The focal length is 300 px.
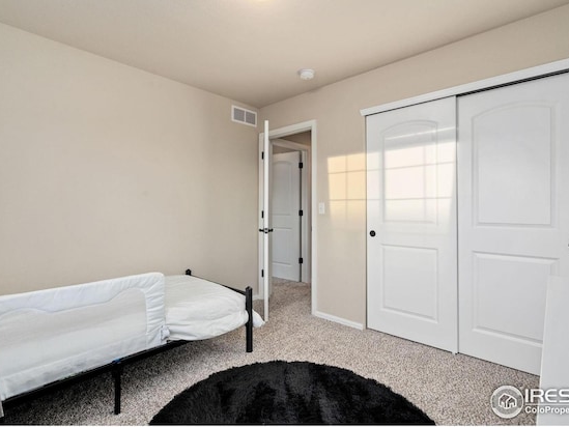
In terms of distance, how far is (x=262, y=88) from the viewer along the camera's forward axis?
3.28m

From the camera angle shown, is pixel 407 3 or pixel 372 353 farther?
pixel 372 353

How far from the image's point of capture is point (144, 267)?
289cm

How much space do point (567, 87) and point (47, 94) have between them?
12.2 feet

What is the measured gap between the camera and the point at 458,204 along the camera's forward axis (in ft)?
7.90

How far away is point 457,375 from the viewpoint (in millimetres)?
2039

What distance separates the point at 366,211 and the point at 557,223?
4.53 feet

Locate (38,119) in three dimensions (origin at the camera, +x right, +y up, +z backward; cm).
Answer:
(-189, 72, -233)

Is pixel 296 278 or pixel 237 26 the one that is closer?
pixel 237 26

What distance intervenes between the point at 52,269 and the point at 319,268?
2381 mm

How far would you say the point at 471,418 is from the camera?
1602 millimetres

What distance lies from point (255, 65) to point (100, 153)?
1.58 meters

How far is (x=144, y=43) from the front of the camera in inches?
94.7

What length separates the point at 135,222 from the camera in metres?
2.84

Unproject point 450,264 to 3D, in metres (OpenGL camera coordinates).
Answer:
(1.36, -0.42, -2.44)

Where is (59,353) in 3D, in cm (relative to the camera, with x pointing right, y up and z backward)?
(-112, -70, -149)

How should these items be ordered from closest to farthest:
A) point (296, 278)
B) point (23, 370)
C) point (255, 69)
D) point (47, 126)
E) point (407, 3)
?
point (23, 370) < point (407, 3) < point (47, 126) < point (255, 69) < point (296, 278)

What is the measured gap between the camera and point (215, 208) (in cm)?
347

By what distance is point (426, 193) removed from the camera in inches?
101

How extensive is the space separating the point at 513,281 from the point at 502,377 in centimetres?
66

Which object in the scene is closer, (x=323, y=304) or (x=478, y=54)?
(x=478, y=54)

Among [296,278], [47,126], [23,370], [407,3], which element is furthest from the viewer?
[296,278]

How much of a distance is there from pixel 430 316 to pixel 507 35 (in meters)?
2.21
